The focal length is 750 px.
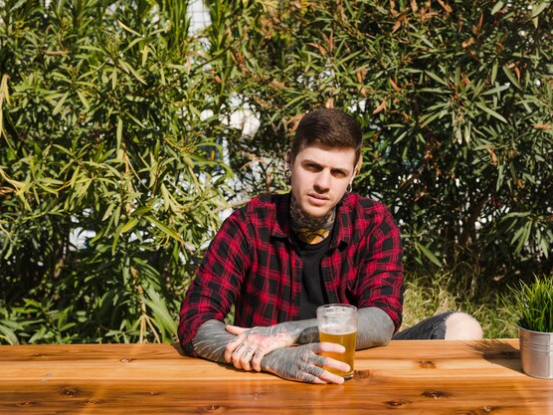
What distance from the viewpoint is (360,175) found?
3645 millimetres

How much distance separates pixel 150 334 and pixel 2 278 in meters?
0.78

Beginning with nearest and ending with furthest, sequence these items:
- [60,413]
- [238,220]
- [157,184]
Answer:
[60,413] → [238,220] → [157,184]

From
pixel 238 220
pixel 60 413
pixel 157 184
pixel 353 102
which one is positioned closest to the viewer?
pixel 60 413

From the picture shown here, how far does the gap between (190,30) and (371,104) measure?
173cm

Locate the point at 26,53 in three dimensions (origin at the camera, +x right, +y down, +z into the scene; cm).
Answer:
(-104, -64, 313)

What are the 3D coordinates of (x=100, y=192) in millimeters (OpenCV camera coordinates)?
(-684, -58, 2920)

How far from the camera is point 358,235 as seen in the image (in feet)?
7.35

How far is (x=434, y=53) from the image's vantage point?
3.53 meters

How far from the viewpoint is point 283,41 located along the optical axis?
13.3ft

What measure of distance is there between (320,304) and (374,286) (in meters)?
0.29

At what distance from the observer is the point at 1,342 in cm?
335

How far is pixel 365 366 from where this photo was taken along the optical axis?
167 cm

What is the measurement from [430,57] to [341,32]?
17.9 inches

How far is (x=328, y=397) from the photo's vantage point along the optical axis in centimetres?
150

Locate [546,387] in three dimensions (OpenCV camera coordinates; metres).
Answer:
(0.56, 0.37, 1.54)

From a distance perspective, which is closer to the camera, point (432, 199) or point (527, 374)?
point (527, 374)

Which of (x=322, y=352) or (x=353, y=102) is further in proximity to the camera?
(x=353, y=102)

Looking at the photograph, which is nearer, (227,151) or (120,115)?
(120,115)

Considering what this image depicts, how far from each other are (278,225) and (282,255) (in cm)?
9

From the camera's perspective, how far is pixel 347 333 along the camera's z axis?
5.23 feet

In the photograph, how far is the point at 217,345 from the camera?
5.74 feet

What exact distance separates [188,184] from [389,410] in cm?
208
